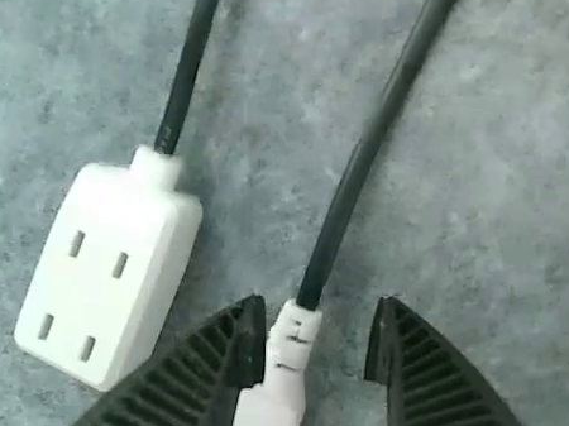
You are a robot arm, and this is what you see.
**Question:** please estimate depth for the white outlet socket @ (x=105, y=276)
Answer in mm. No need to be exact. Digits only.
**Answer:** 133

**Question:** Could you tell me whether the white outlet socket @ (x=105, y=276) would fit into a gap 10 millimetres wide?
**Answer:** nope

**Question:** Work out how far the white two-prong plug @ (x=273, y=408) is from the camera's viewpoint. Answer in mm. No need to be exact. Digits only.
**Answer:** 134

